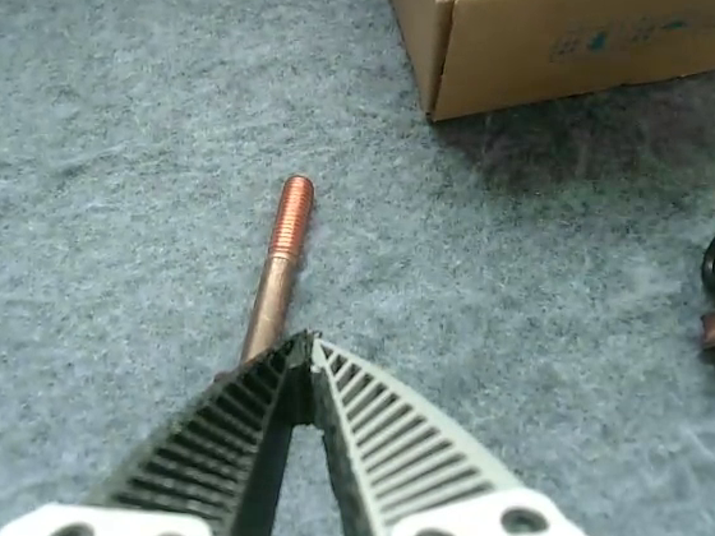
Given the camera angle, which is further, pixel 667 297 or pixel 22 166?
pixel 22 166

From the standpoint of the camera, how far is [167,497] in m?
0.080

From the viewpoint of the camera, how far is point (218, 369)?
0.165 m

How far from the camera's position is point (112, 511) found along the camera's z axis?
0.243 ft

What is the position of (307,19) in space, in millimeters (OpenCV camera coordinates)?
(-19, -92, 212)

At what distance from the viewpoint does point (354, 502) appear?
8.6 centimetres

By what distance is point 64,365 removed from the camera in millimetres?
167

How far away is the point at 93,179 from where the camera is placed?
0.190 meters

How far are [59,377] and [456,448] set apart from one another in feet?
0.416

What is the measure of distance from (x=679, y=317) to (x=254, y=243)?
12.6cm

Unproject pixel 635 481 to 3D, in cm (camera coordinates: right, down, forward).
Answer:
(7.2, 5.5, 15.1)

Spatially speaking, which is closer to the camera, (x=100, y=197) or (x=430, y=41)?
(x=430, y=41)

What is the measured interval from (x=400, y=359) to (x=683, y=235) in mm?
94

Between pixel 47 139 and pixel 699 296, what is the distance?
213 millimetres

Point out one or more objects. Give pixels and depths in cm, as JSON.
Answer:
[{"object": "bare copper bolt", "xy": [280, 252], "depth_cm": 16.9}]

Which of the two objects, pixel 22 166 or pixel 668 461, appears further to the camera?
pixel 22 166

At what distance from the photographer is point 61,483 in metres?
0.155

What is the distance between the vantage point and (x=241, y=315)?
0.560 ft
